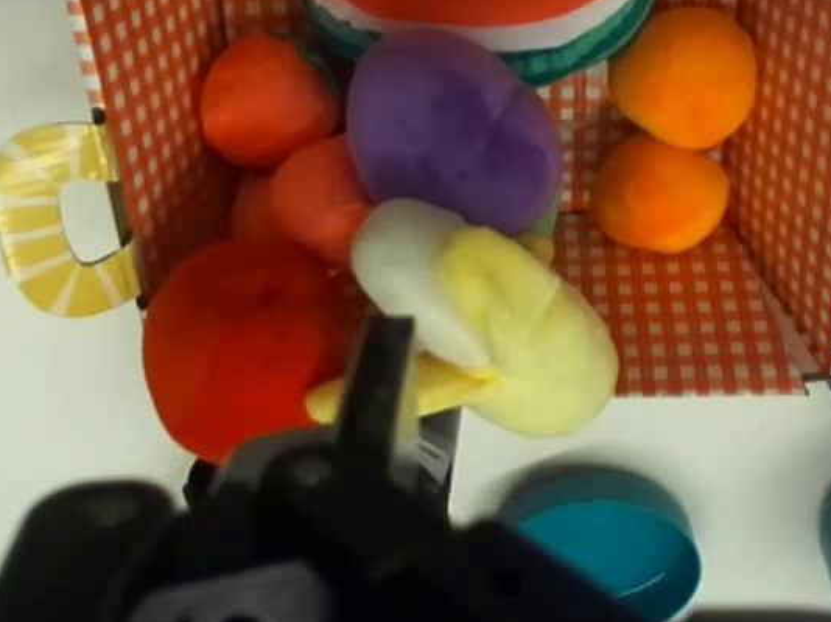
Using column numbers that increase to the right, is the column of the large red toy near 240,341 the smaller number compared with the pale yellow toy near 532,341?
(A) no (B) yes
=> B
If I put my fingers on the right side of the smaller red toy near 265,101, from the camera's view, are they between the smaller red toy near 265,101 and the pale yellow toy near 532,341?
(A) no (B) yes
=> B
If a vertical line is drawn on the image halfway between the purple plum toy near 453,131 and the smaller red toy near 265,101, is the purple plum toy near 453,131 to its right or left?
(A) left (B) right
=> B
